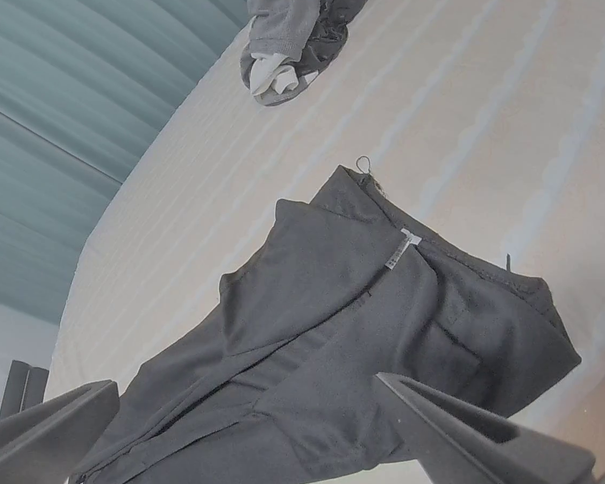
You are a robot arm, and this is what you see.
<question>How far off is the spot at pixel (423, 128) from whoever took this picture? [cm] Reply in plain English.</question>
<answer>About 25.0 centimeters.</answer>
<question>Is the spot at pixel (415, 397) out past 10 centimeters from the camera? Yes or no?</question>
<answer>No</answer>
<question>For this image, determine the depth of the spot at pixel (88, 137). [cm] Reply in plain English.</question>
<answer>It's roughly 127.1 centimeters from the lens.</answer>
